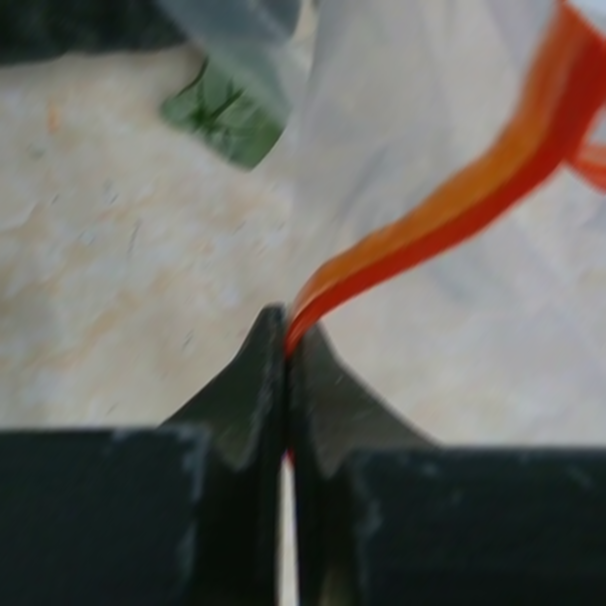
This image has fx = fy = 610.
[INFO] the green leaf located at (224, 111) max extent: 2 in
